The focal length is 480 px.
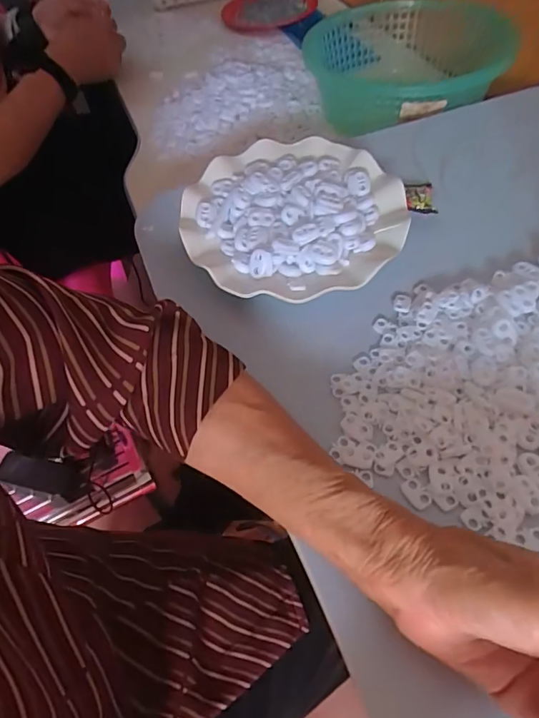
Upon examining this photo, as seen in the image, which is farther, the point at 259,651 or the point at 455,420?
the point at 259,651

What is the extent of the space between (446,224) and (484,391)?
25.1 centimetres

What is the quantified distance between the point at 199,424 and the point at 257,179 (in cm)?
23.2

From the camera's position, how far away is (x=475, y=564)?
0.645ft

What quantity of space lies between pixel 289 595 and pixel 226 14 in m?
0.914

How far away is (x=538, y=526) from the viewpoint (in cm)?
26.7

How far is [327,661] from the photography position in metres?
0.443

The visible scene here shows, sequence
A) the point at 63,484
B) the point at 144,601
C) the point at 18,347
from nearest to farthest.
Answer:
the point at 18,347, the point at 144,601, the point at 63,484

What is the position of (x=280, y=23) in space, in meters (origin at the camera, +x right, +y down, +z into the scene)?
(0.018, -0.549, 0.782)

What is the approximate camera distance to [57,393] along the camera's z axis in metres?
0.271

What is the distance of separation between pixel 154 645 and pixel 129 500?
498mm

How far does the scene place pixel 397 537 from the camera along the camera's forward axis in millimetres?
218

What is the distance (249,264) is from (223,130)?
0.332m

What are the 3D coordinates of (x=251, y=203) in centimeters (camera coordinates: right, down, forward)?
(-1.4, -12.9, 39.6)

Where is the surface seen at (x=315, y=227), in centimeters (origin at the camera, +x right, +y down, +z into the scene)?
(3.5, -10.2, 36.8)

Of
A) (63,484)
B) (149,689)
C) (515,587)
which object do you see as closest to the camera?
(515,587)

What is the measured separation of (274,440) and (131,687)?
9.13 inches

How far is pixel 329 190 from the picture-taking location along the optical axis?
393 mm

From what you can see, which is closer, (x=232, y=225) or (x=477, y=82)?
(x=232, y=225)

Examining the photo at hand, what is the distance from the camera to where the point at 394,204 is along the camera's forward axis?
38.9cm

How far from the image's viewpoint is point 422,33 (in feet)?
1.990

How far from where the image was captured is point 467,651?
0.214m

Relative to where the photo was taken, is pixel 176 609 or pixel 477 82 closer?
pixel 176 609
